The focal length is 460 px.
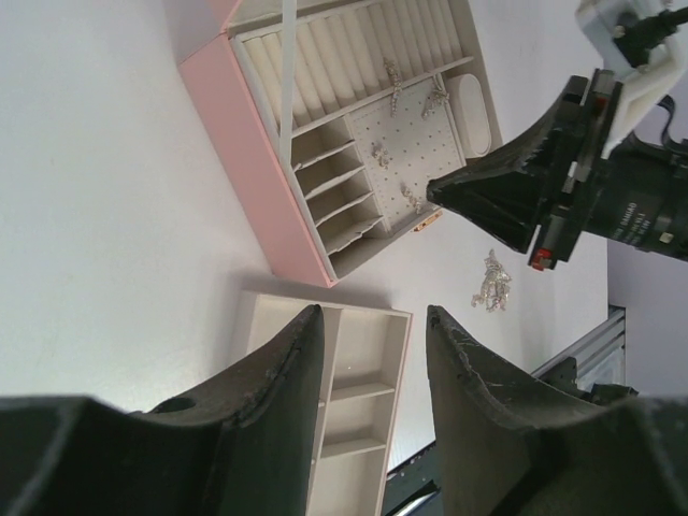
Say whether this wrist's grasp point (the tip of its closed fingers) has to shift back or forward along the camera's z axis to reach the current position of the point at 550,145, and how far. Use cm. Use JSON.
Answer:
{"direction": "forward", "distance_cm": 8.2}

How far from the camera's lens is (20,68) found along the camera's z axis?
278 mm

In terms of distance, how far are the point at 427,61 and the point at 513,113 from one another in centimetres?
24.4

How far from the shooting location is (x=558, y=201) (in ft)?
0.821

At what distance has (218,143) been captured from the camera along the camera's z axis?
1.117 ft

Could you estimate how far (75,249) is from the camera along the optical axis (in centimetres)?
30.1

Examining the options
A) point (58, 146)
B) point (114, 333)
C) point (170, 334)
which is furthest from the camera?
point (170, 334)

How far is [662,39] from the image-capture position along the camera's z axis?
17.6 cm

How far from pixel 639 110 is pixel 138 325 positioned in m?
0.323

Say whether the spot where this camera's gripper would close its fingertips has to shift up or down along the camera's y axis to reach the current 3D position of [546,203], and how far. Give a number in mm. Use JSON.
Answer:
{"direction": "up", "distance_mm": 49}

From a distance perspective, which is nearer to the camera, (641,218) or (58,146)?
(641,218)

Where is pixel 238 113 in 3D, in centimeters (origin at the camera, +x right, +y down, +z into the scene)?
(-6.7, -9.2, 29.9)

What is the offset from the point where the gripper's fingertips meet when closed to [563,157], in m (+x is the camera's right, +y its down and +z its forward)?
(0.103, -0.070, 0.080)

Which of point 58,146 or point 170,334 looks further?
point 170,334

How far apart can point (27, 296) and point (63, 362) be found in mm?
47

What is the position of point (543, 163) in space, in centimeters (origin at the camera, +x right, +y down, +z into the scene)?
(10.9, -5.1, 24.4)

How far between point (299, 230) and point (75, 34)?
17.9 centimetres

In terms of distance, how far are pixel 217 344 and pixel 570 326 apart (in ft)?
1.898

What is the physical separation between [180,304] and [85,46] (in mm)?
175

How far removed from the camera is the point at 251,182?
332mm

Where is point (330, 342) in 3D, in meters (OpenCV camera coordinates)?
(-0.011, 0.074, 0.407)

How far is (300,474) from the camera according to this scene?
10.2 centimetres

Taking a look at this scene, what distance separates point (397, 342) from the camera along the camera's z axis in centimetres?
44.7

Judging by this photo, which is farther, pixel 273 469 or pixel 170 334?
pixel 170 334

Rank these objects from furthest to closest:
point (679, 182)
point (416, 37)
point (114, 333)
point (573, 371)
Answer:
point (573, 371), point (416, 37), point (114, 333), point (679, 182)

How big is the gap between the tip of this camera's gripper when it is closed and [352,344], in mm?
292

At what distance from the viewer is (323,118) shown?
0.314 meters
